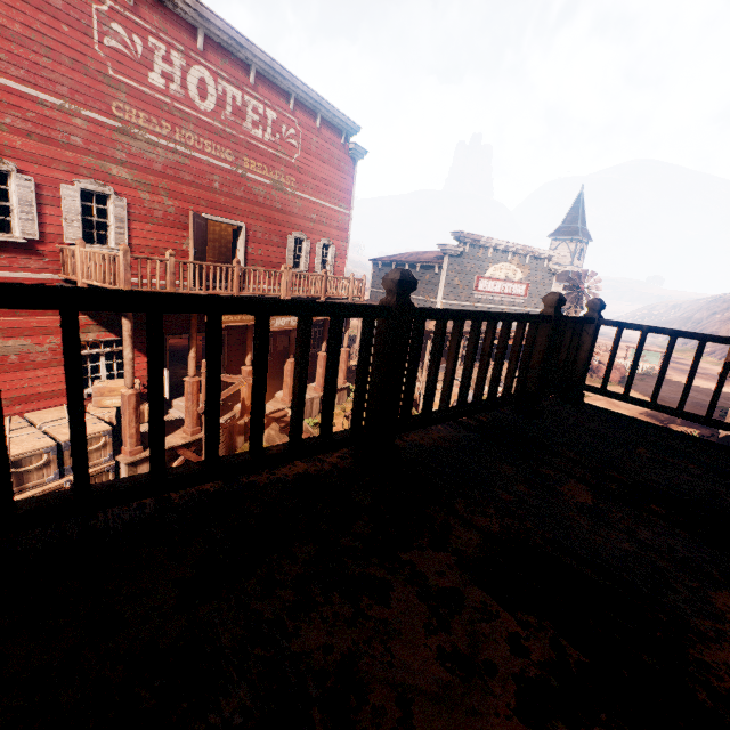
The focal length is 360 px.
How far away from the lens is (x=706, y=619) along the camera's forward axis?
1.33m

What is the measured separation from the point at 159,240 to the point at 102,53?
4.44m

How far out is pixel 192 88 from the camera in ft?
36.1

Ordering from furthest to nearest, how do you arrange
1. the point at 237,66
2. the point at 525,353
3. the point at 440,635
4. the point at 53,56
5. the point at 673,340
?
the point at 237,66, the point at 53,56, the point at 673,340, the point at 525,353, the point at 440,635

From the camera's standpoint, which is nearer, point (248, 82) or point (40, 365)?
point (40, 365)

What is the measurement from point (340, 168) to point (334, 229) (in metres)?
2.83

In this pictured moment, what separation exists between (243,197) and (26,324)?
7804 millimetres

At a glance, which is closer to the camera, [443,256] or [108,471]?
[108,471]

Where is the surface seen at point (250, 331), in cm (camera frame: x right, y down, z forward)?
(-361, -106, 1149)

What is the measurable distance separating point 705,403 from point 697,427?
27.7 ft

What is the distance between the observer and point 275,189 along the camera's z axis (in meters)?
14.6

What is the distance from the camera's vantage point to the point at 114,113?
9492 millimetres

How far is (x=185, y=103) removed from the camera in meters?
10.9

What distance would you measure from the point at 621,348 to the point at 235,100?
59972 mm

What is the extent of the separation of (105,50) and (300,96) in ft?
23.7

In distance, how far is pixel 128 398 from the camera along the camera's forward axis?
8633 mm

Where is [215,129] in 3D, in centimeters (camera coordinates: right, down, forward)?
(-489, -768, 1190)

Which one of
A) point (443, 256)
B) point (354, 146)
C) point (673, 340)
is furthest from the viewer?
point (443, 256)

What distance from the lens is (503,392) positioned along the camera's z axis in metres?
3.07

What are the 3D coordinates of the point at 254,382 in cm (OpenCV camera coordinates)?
(-48, 8, 159)

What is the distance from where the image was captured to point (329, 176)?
17.1m

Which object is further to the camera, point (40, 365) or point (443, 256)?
point (443, 256)

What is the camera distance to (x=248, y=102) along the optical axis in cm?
1270
